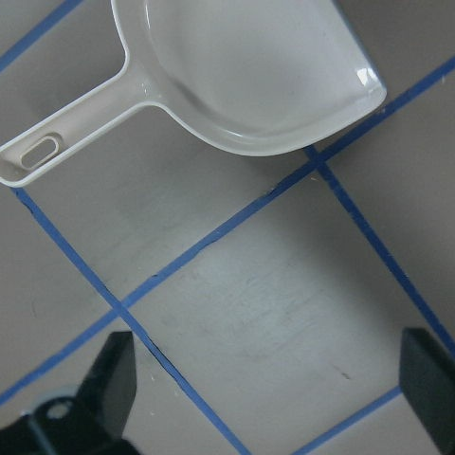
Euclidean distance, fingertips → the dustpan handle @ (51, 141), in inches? My estimate: 10.3in.
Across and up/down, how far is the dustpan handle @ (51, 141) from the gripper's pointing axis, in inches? Go 6.2in left and 2.5in up.
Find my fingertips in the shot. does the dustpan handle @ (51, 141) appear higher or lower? The dustpan handle @ (51, 141) is higher in the shot.
